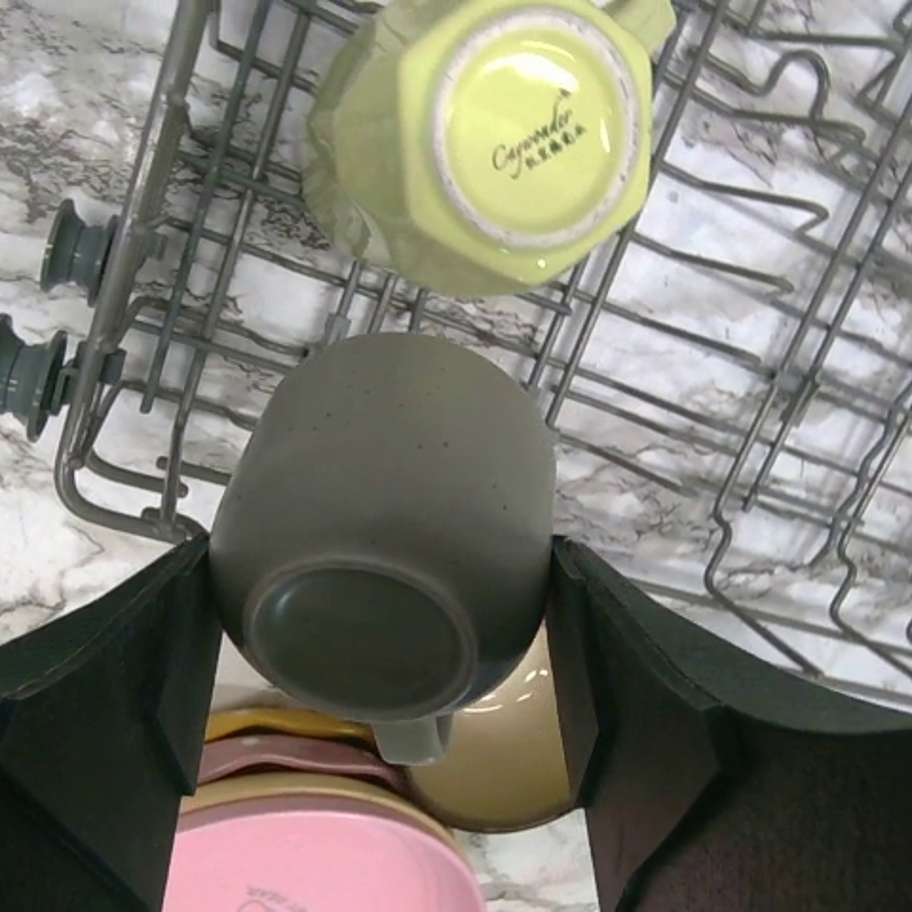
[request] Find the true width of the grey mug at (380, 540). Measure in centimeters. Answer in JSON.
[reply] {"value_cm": 6}
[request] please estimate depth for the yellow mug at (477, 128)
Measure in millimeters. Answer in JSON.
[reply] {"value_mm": 152}
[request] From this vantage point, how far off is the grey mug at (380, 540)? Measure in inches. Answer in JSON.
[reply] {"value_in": 4}
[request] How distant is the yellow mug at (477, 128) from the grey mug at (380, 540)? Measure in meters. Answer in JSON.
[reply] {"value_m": 0.09}
